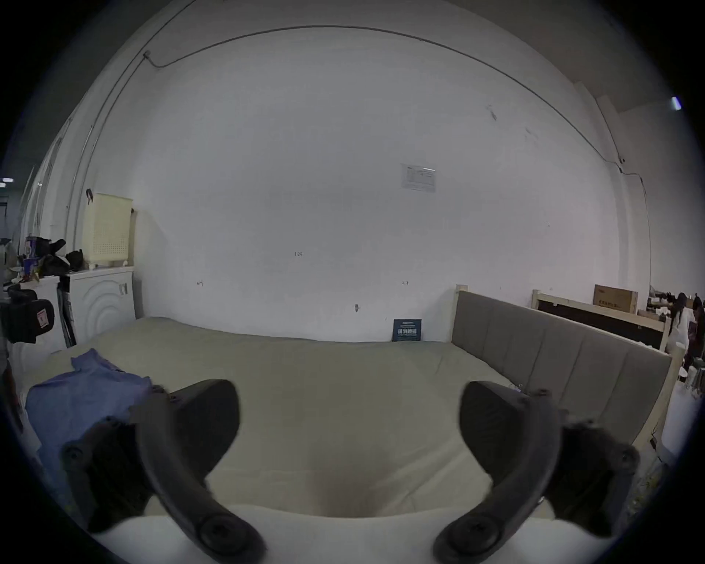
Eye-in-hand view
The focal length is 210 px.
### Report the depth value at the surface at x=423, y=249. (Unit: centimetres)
Estimated at 115.4cm.

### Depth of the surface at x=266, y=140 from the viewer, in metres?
Maybe 1.022m.

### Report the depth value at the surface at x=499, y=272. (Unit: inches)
Estimated at 47.2in.

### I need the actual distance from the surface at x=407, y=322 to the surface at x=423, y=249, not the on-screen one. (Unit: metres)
That's roughly 0.434m.

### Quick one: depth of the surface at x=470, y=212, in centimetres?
Depth: 114.4cm.

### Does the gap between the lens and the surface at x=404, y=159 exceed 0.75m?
Yes.

